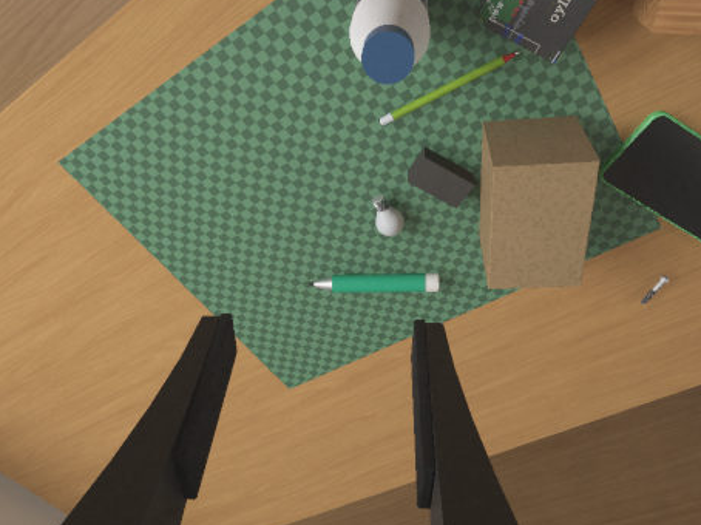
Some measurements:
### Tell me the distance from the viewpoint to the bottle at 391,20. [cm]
Approximately 36.1 cm.

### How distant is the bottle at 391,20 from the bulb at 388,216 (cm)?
Around 22.5 cm.

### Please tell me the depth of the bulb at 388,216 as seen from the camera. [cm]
It's 56.3 cm away.

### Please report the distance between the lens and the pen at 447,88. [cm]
It's about 50.5 cm away.

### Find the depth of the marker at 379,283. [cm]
It's roughly 61.5 cm from the lens.

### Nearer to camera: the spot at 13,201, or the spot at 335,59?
The spot at 335,59 is closer.

